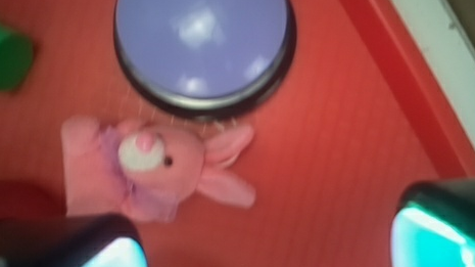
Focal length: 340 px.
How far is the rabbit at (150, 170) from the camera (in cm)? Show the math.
True span ≈ 7.2 cm
Endpoints: (65, 166), (236, 175)
Span in the image = √((236 − 65)² + (175 − 166)²) = 171 px
Distance from the camera = focal length × true span / span in the image = 340 × 7.2 / 171 = 14.3 cm
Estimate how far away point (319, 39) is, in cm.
17.8
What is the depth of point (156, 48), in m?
0.13
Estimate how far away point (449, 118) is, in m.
0.17
